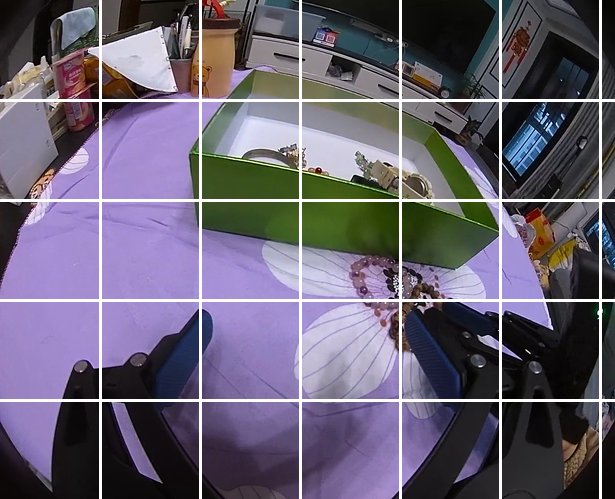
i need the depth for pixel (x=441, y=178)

~27.7cm

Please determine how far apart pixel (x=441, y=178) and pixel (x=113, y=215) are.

~38.1cm

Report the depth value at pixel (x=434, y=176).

~29.4cm

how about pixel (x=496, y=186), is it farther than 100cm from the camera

Yes

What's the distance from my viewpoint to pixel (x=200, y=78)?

~27.3cm

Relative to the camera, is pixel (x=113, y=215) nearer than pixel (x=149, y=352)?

No

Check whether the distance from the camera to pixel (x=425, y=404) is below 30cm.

Yes

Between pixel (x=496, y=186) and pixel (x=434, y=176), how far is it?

~243.7cm

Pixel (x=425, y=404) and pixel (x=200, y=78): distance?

~48.7cm

